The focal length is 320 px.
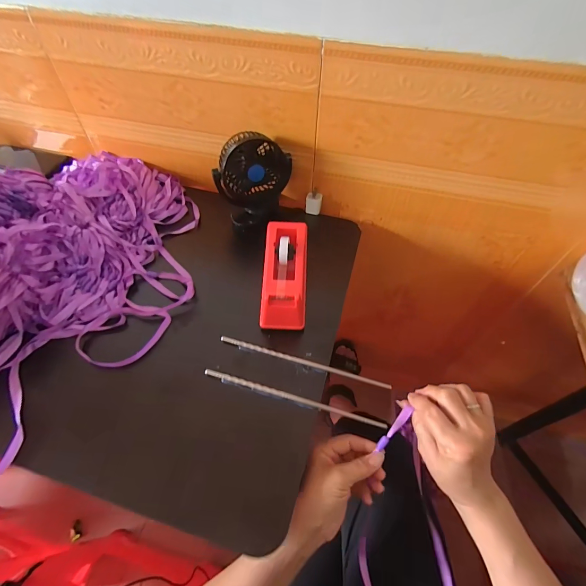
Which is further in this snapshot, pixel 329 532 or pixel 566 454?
pixel 566 454

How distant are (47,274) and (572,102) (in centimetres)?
72.5

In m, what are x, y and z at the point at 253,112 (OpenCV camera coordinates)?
(-0.063, -0.286, 0.508)

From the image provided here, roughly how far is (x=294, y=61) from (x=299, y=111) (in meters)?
0.065

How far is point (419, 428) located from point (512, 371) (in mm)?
659

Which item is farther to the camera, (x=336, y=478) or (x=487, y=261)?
(x=487, y=261)

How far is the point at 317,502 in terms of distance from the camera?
0.332 metres

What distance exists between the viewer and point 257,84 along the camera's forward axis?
18.70 inches

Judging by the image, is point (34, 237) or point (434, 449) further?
point (34, 237)

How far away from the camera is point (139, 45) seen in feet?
1.569

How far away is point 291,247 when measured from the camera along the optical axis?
1.454 feet

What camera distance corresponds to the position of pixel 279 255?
0.436 meters

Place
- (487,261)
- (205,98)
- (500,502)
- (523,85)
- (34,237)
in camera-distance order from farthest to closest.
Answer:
1. (487,261)
2. (205,98)
3. (34,237)
4. (523,85)
5. (500,502)

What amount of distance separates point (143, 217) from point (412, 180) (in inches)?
18.16

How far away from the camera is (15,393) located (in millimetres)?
386

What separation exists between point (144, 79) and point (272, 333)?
0.467 m

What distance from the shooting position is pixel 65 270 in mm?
461

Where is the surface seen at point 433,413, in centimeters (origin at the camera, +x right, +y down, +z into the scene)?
(14.9, 12.7, 33.9)

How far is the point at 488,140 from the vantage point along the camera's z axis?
0.452 metres

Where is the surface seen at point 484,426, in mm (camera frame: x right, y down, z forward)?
(204, 142, 340)

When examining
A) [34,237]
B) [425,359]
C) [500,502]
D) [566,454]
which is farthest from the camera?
[566,454]

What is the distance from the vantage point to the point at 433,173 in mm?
511

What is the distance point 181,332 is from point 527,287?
0.655 metres
